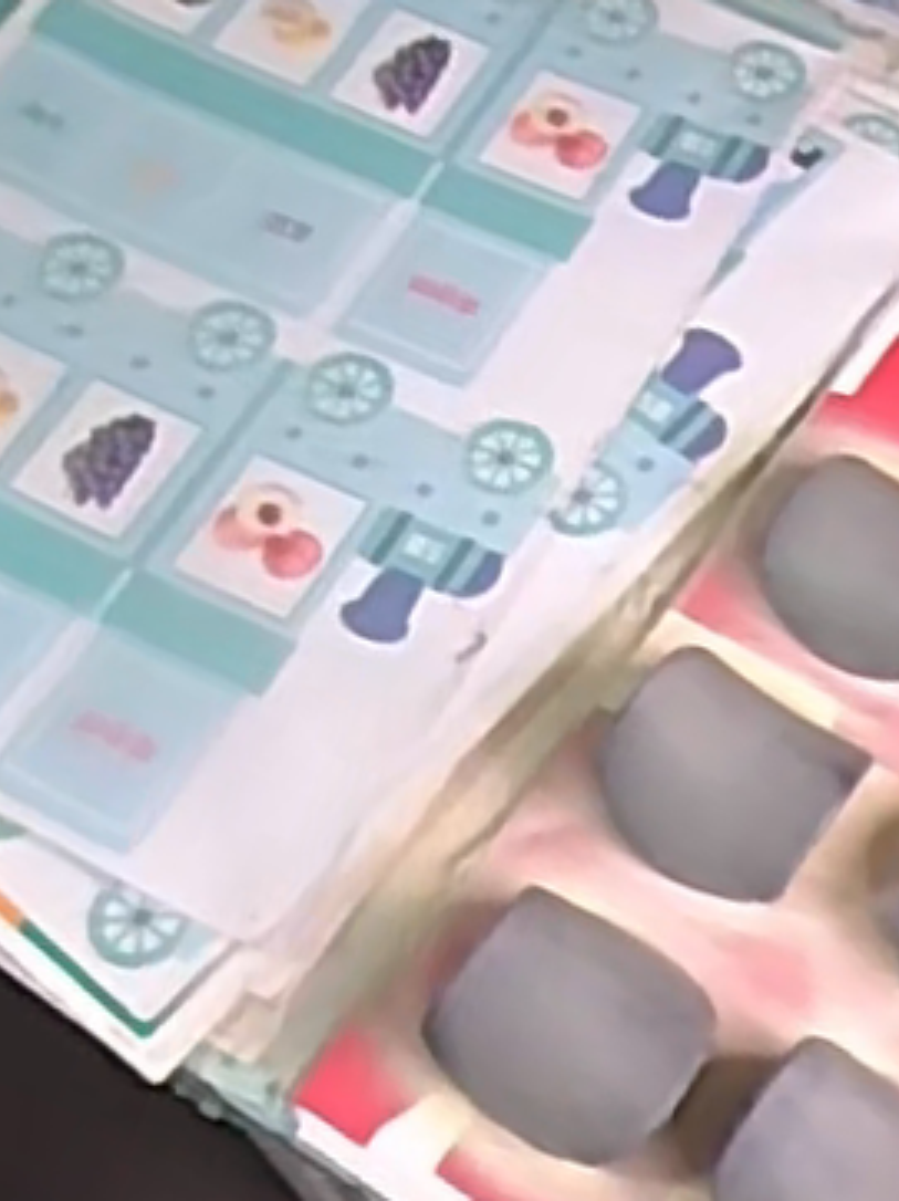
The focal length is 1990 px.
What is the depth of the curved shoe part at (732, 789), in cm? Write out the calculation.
Edges: (615, 716), (812, 845)
Real size ~ 9.4 cm
Size in the image = sqrt((812 - 615)**2 + (845 - 716)**2) = 235 px
Distance = focal length * real size / size in the image = 1990 * 9.4 / 235 = 79.6 cm
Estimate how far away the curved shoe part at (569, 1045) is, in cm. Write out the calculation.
Edges: (463, 961), (678, 1104)
Real size ~ 9.7 cm
Size in the image = sqrt((678 - 463)**2 + (1104 - 961)**2) = 258 px
Distance = focal length * real size / size in the image = 1990 * 9.7 / 258 = 74.8 cm
